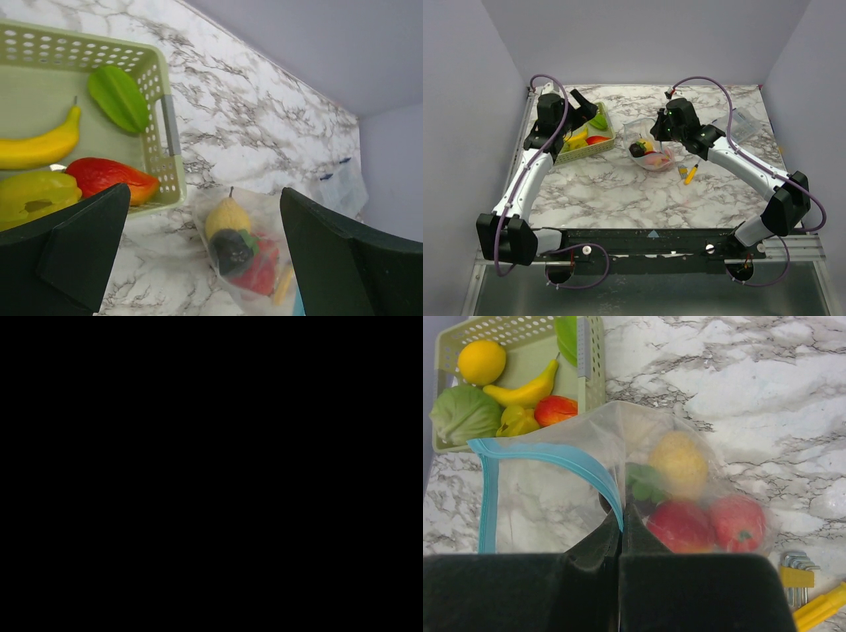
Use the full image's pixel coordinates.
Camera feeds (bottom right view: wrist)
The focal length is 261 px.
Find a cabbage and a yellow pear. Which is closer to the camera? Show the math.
Cabbage: at (462, 414), depth ≈ 39.2 cm
Yellow pear: at (679, 465), depth ≈ 29.0 cm
Depths: 29.0 < 39.2
Closer: yellow pear
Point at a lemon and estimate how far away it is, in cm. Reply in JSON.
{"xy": [481, 361], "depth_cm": 43.1}
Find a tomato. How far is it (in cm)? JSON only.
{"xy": [740, 522], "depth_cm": 26.8}
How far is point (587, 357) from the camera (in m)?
0.325
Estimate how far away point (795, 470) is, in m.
0.300
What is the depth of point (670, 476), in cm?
29.3
